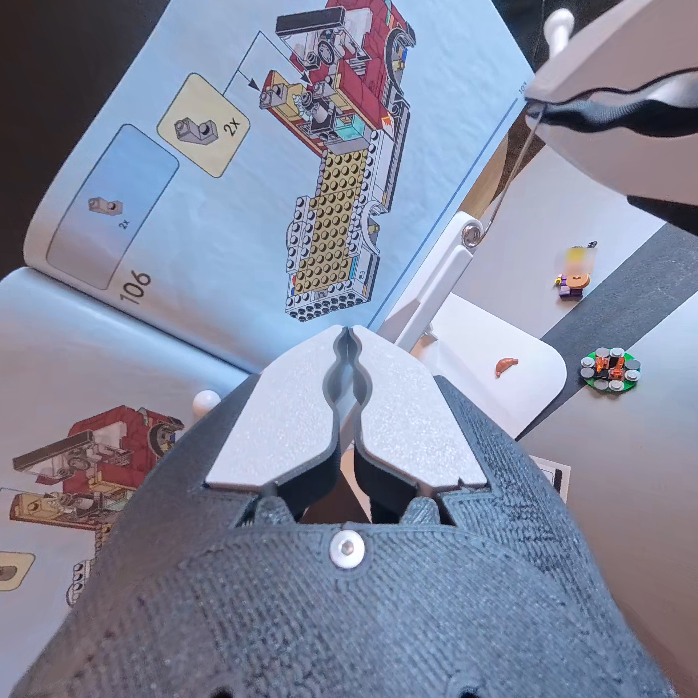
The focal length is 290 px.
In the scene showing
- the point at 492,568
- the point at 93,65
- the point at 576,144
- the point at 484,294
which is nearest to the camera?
the point at 492,568

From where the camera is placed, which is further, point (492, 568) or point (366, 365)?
point (366, 365)

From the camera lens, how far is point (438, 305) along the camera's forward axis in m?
0.140

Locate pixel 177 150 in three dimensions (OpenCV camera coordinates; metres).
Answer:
(-0.054, -0.062, 0.092)

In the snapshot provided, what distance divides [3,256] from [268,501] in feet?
0.378

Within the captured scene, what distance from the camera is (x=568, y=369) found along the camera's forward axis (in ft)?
0.753

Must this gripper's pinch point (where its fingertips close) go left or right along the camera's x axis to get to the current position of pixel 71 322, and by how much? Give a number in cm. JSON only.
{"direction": "left", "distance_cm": 9.4}

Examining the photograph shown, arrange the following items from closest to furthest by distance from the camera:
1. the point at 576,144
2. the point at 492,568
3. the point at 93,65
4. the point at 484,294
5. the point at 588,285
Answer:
the point at 492,568 < the point at 93,65 < the point at 576,144 < the point at 588,285 < the point at 484,294

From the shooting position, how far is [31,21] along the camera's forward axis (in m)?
0.080

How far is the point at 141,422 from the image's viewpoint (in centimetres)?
11.6

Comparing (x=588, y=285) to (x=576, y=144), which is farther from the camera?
(x=588, y=285)

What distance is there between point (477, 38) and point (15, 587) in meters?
0.297

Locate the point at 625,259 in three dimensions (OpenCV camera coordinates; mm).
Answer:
(218, -71, 231)

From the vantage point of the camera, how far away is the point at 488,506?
0.060 meters

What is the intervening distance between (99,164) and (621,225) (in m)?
0.339

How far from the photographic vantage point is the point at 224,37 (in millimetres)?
92

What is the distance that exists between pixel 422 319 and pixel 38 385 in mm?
150

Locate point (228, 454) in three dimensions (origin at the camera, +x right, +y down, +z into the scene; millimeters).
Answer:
(-29, 25, 70)

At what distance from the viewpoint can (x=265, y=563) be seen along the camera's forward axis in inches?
1.89

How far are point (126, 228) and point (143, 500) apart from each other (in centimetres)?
8.1

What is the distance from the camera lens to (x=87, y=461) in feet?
0.376

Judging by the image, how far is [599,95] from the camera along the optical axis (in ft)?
0.368

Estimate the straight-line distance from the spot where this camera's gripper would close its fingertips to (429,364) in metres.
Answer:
0.178

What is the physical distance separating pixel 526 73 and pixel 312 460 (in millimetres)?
190

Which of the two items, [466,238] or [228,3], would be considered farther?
[466,238]

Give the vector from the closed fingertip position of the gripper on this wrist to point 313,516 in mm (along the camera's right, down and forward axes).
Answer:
(-39, 199, 188)

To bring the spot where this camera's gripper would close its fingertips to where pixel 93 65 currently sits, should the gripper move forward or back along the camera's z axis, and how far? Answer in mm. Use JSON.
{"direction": "back", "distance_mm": 58}
